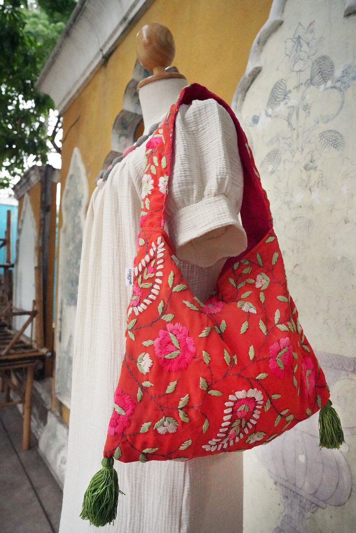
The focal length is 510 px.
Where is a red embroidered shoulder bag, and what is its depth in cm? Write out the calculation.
Position in the image: (208, 342)
Opposite edges: (192, 458), (228, 106)
Apparent span = sqrt((228 - 192)**2 + (458 - 106)**2) = 354 px
Real span ~ 52.6 cm
Distance = focal length * real span / apparent span = 510 * 52.6 / 354 = 75.8 cm
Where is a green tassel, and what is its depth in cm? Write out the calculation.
Position in the image: (102, 495)
Opposite edges: (96, 526), (110, 457)
Apparent span = sqrt((110 - 96)**2 + (526 - 457)**2) = 70 px
Real span ~ 9.9 cm
Distance = focal length * real span / apparent span = 510 * 9.9 / 70 = 72.1 cm
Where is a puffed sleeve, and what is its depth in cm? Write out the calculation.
Position in the image: (206, 185)
Opposite edges: (204, 101), (206, 265)
Apparent span = sqrt((206 - 204)**2 + (265 - 101)**2) = 164 px
Real span ~ 27.0 cm
Distance = focal length * real span / apparent span = 510 * 27.0 / 164 = 84.0 cm
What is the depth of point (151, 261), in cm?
78.2
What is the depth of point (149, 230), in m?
0.806
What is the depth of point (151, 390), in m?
0.718
